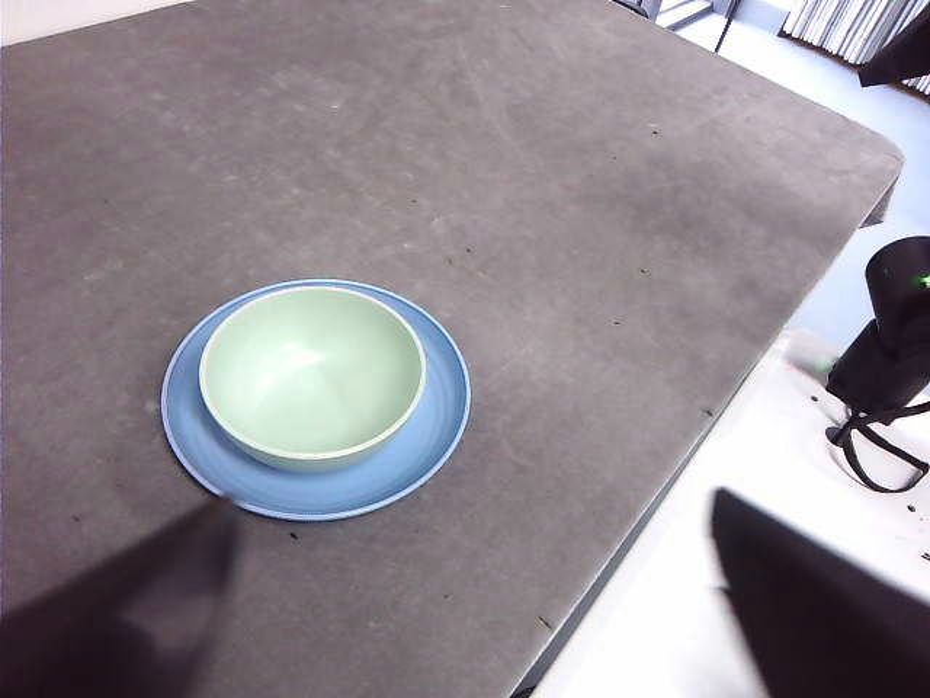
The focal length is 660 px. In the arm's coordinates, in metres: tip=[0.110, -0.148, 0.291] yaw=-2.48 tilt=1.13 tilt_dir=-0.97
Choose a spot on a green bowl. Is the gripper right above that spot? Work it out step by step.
Green bowl: at (314, 374)
Spot straight below the gripper: below the picture
Error right in the picture: about -0.088 m
Error up in the picture: about 0.255 m
Picture right, in the arm's axes = (cos(yaw), sin(yaw)) = (cos(-2.48), sin(-2.48)) = (-0.789, -0.614)
Picture up, in the arm's axes = (-sin(yaw), cos(yaw)) = (0.614, -0.789)
Move = error right * picture right + error up * picture up = -0.088 * (-0.789, -0.614) + 0.255 * (0.614, -0.789) = (0.226, -0.147) m
New position = tip + move = (0.110, -0.148) + (0.226, -0.147) = (0.336, -0.295) m
Length of the move = sqrt(0.226^2 + (-0.147)^2) = 0.270 m
Lined up (within 0.02 m)? 0.270 >= 0.02, so no
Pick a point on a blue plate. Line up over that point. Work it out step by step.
Blue plate: at (436, 422)
Spot straight below the gripper: below the picture
Error right in the picture: about 0.003 m
Error up in the picture: about 0.220 m
Picture right, in the arm's axes = (cos(yaw), sin(yaw)) = (cos(-2.48), sin(-2.48)) = (-0.789, -0.614)
Picture up, in the arm's axes = (-sin(yaw), cos(yaw)) = (0.614, -0.789)
Move = error right * picture right + error up * picture up = 0.003 * (-0.789, -0.614) + 0.220 * (0.614, -0.789) = (0.133, -0.175) m
New position = tip + move = (0.110, -0.148) + (0.133, -0.175) = (0.243, -0.323) m
Length of the move = sqrt(0.133^2 + (-0.175)^2) = 0.220 m
Lined up before the move (within 0.02 m)? 0.220 >= 0.02, so no
